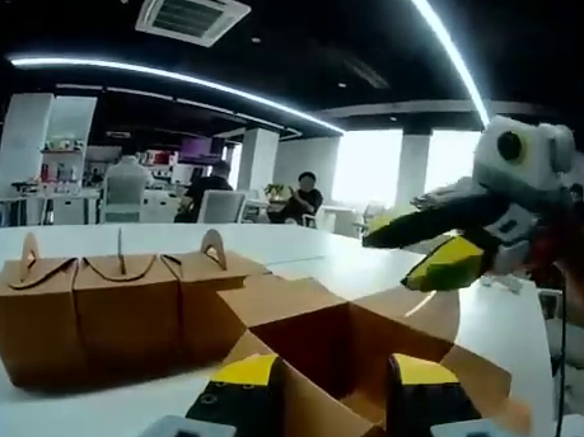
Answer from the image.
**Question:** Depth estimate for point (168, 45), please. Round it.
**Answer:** 8 feet.

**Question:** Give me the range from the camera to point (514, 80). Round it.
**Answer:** 6 feet.

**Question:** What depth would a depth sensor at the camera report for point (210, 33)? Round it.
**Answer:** 7 feet.

